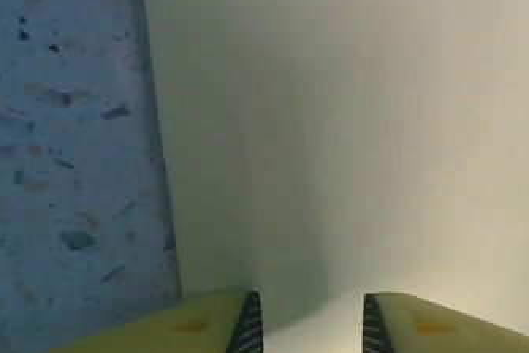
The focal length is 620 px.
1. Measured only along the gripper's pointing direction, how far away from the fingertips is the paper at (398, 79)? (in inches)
0.8 in
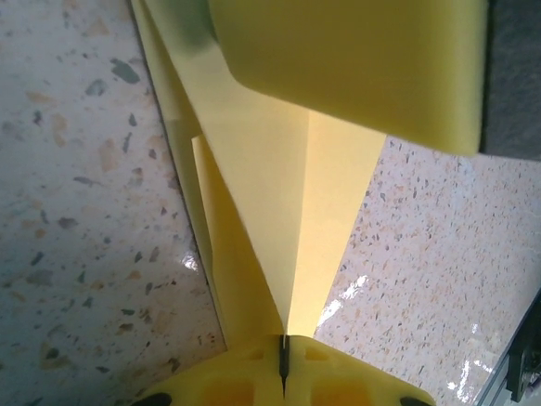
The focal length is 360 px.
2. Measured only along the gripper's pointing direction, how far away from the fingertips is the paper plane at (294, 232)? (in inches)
0.5 in
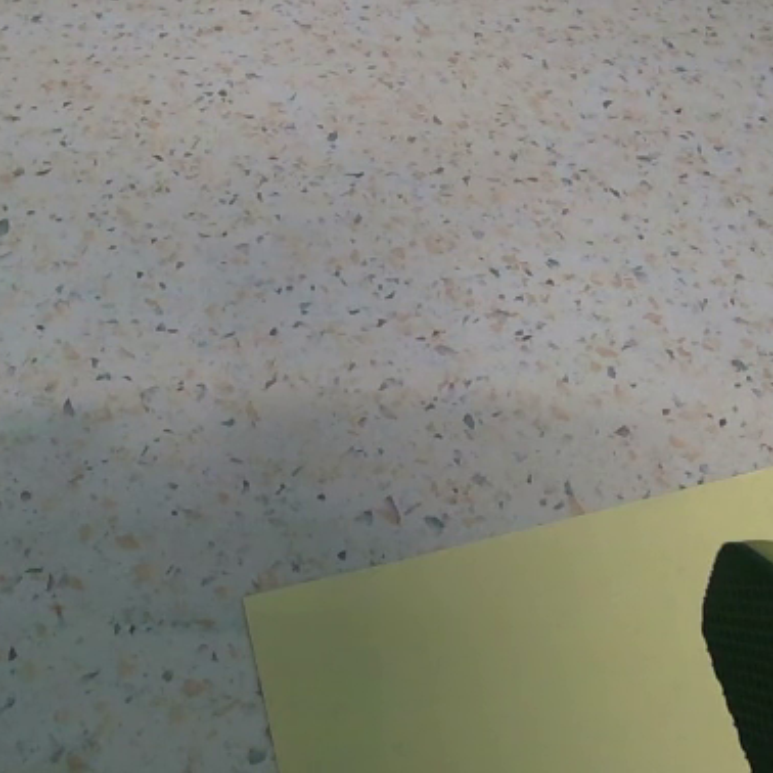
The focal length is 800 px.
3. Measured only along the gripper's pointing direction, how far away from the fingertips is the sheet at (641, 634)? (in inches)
1.6 in
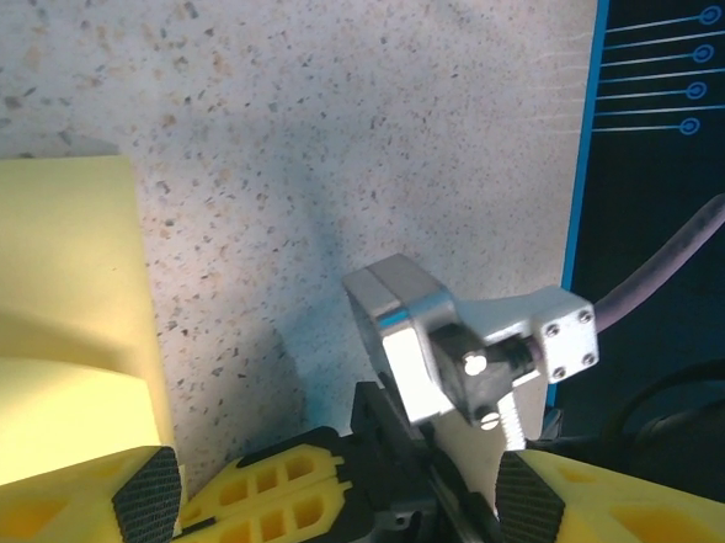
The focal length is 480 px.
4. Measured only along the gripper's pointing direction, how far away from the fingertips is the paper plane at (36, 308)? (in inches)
1.4 in
